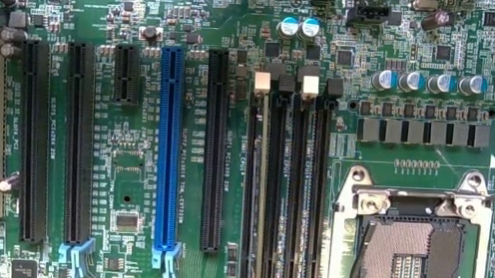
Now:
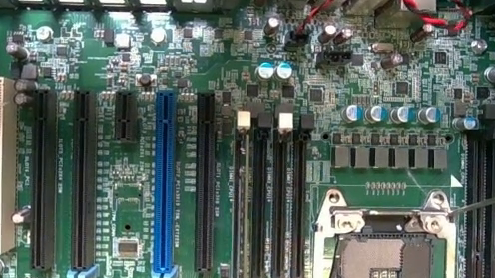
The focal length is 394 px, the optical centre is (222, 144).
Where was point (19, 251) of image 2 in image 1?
[8, 221]
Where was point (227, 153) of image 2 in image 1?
[240, 121]
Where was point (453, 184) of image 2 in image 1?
[493, 165]
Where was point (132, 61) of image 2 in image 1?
[135, 11]
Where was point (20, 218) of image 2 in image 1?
[7, 186]
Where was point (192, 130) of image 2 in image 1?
[201, 92]
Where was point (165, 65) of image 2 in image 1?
[173, 17]
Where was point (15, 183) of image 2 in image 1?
[3, 146]
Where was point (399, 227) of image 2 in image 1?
[429, 210]
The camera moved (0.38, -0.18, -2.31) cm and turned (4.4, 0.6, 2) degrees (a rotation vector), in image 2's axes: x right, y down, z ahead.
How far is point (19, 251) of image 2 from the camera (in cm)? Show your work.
Match in image 1: (8, 221)
Lens distortion: small
With the camera's turn undone = (8, 221) rotated by (-4.4, -0.6, -2) degrees = (2, 261)
Disparity in x = 2 − 19 = -17 px
Pixels from centre = 2 − 222 = -220 px
Depth = (focal length × move right − pixels from centre × move ahead) / disparity = (394 × 0.38 − (-220) × (-2.31)) / (-17) = (149.72 − 508.2) / (-17) = -358.48 / (-17) = 21.1 cm
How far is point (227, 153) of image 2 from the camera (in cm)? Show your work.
Match in image 1: (240, 121)
Lens distortion: small
With the camera's turn undone = (240, 121) rotated by (-4.4, -0.6, -2) degrees = (236, 151)
Disparity in x = 236 − 227 = 9 px, too small to triangulate
Depth by eye ≈ 20.6 cm
